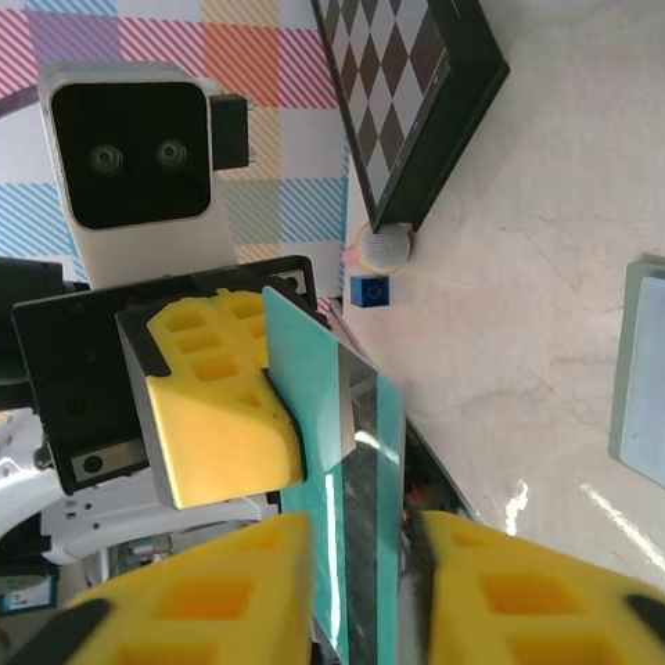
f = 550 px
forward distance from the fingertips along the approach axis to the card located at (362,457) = 0.6 centimetres.
